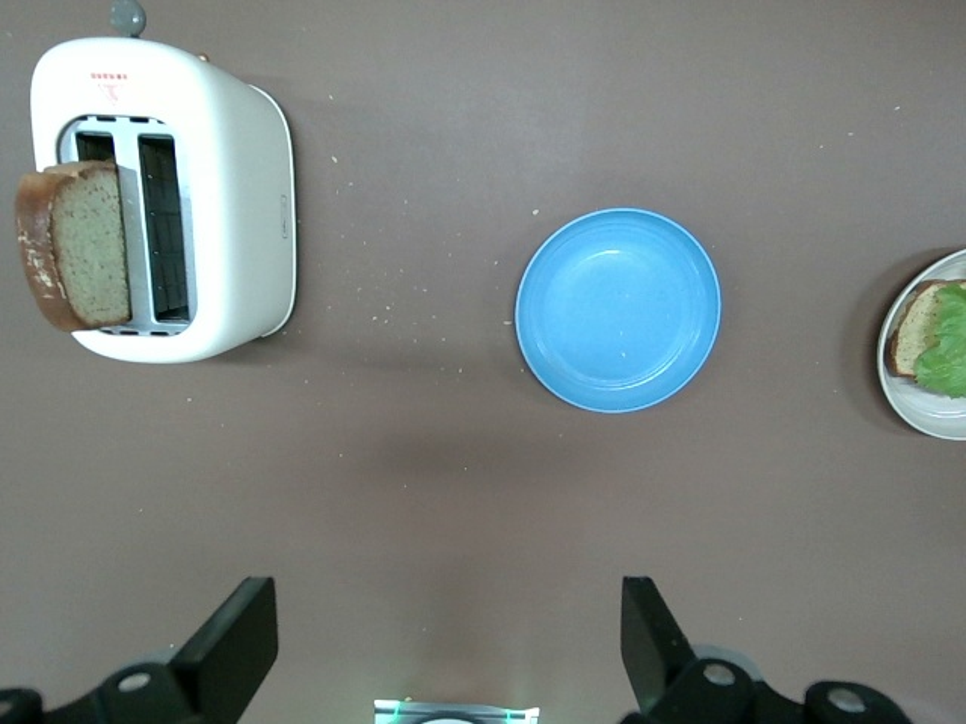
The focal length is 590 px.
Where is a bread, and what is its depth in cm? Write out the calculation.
Location: (68, 204)
Edge pixels: (63, 165), (82, 328)
Apparent span = sqrt((82 - 63)^2 + (328 - 165)^2) = 164 px
Actual span: about 10.1 cm
Distance = focal length * actual span / apparent span = 590 * 10.1 / 164 = 36.3 cm
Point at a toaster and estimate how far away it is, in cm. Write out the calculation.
Location: (196, 139)
Edge pixels: (154, 42), (179, 361)
Apparent span = sqrt((179 - 154)^2 + (361 - 42)^2) = 320 px
Actual span: about 21.6 cm
Distance = focal length * actual span / apparent span = 590 * 21.6 / 320 = 39.8 cm
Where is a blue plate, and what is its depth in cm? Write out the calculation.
Location: (619, 300)
Edge pixels: (516, 310), (719, 310)
Apparent span = 719 - 516 = 203 px
Actual span: about 19.6 cm
Distance = focal length * actual span / apparent span = 590 * 19.6 / 203 = 57.0 cm
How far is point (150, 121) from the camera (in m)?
0.392
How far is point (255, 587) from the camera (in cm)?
14.1
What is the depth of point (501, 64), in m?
0.531
